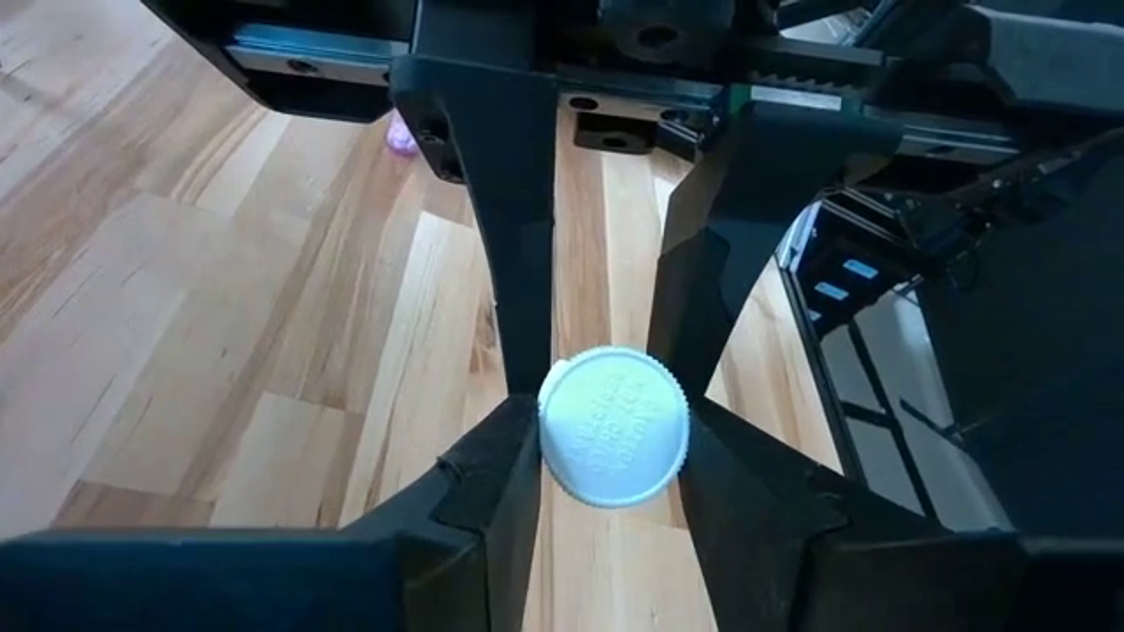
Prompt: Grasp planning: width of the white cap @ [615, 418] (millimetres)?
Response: 24 millimetres

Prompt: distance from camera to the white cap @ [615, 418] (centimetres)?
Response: 9.1 centimetres

